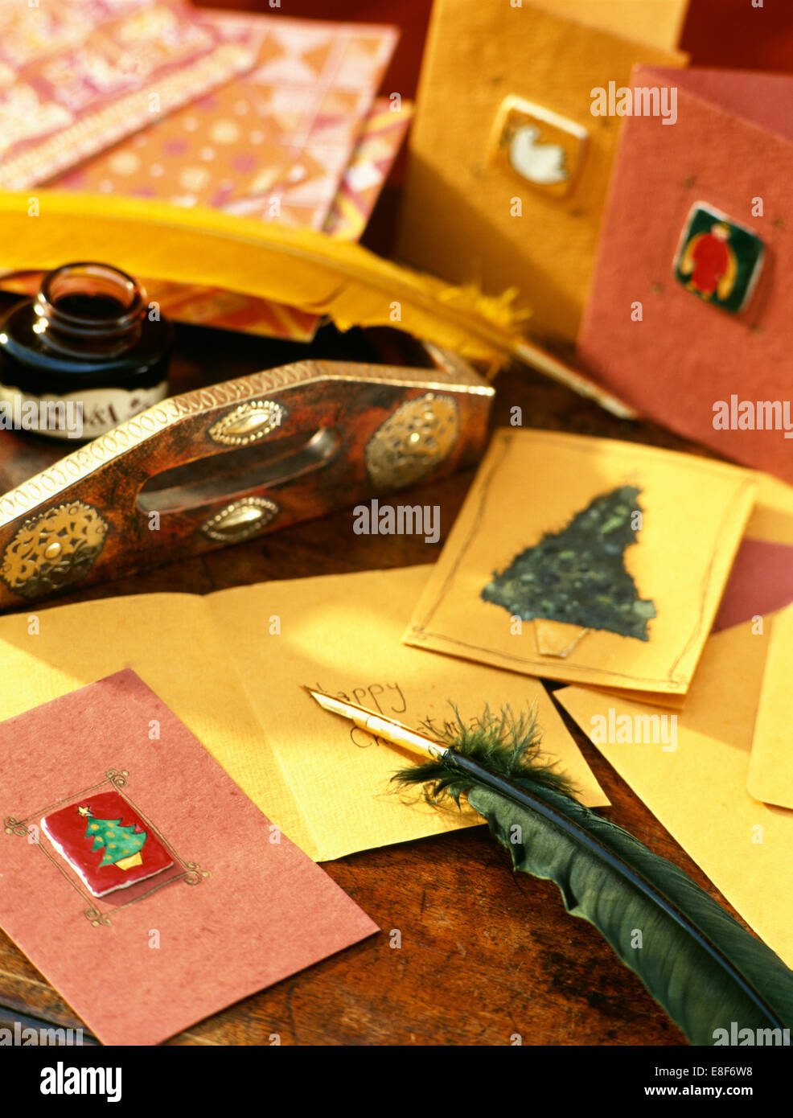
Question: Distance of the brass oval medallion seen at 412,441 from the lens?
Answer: 0.570 metres

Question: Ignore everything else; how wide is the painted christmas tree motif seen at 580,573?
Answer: 0.047 metres

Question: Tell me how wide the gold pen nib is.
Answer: 0.006 metres

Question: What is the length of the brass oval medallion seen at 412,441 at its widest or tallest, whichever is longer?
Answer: 0.038 metres

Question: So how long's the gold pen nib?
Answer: 0.044 metres

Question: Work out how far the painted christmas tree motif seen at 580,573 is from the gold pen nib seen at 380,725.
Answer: 0.101 metres

